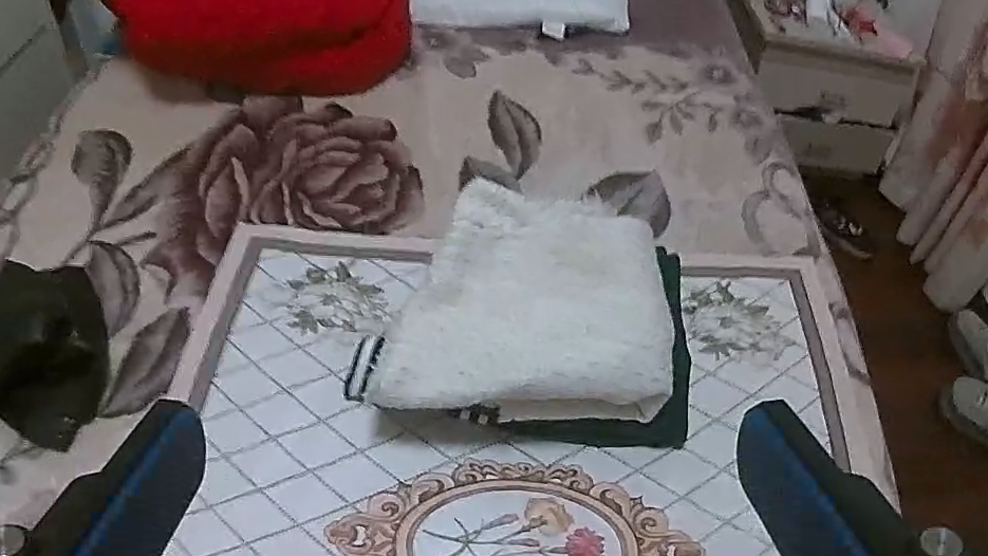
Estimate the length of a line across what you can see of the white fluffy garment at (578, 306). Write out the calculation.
True size ≈ 26.3 cm
Edges: (417, 291), (670, 315)
Size in pixels = √((670 - 417)² + (315 - 291)²) = 254 px
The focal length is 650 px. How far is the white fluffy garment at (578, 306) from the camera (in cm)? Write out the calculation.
Distance from the camera = focal length × true size / size in pixels = 650 × 26.3 / 254 = 67.3 cm
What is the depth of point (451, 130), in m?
1.06
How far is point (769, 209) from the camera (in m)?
0.93
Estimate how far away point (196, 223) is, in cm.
90.8
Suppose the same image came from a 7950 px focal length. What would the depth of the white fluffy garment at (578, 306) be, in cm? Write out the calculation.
Distance from the camera = focal length × true size / size in pixels = 7950 × 26.3 / 254 = 823.2 cm
